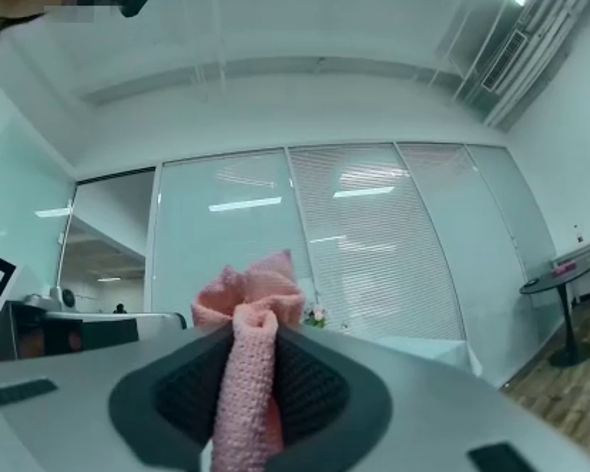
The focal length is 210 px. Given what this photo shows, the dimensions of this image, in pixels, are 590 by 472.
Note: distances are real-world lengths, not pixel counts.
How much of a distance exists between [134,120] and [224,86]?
1.052 metres

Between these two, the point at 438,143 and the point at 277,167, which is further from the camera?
the point at 438,143

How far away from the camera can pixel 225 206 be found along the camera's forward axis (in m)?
1.530

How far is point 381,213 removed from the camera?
170.5 centimetres

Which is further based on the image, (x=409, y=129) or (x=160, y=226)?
(x=409, y=129)

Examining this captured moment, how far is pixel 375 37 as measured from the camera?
183.6 cm

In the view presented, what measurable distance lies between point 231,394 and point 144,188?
6.484ft

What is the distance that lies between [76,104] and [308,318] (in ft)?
10.406

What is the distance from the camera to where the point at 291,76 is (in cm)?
221.4

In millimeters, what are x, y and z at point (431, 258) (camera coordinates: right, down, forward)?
(1082, 193, 1627)

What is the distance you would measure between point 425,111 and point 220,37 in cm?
249.9

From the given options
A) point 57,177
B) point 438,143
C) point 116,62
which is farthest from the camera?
point 438,143

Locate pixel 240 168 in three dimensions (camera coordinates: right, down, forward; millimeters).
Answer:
(-442, -551, 1665)

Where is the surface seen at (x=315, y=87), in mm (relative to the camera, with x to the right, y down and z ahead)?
(294, -1697, 2178)

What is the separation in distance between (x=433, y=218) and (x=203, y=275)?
189.5 cm

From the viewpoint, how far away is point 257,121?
186.2 centimetres

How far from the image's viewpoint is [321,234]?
1.571m

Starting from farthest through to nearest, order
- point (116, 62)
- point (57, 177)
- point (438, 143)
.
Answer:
point (438, 143)
point (116, 62)
point (57, 177)

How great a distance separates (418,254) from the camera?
1.623 metres

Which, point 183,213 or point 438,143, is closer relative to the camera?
point 183,213

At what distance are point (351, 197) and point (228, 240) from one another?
1.011 metres

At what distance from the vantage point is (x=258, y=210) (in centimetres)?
156.1

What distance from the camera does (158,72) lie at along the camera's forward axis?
5.195ft
